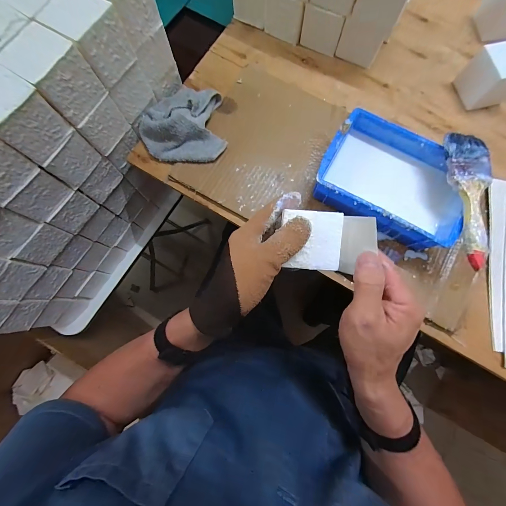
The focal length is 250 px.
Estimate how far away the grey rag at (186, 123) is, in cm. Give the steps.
Edge pixels: (141, 140), (225, 141)
True size across the line of sight ≈ 14.0 cm
Apparent size = √((225 − 141)² + (141 − 140)²) = 84 px
Depth = focal length × true size ÷ apparent size = 250 × 14.0 ÷ 84 = 41.7 cm
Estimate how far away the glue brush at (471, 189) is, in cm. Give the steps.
Edge pixels: (465, 134), (480, 270)
True size across the line of sight ≈ 17.6 cm
Apparent size = √((480 − 465)² + (270 − 134)²) = 137 px
Depth = focal length × true size ÷ apparent size = 250 × 17.6 ÷ 137 = 32.1 cm
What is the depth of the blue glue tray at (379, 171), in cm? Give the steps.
Edge pixels: (323, 155), (462, 227)
True size across the line of sight ≈ 23.3 cm
Apparent size = √((462 − 323)² + (227 − 155)²) = 157 px
Depth = focal length × true size ÷ apparent size = 250 × 23.3 ÷ 157 = 37.1 cm
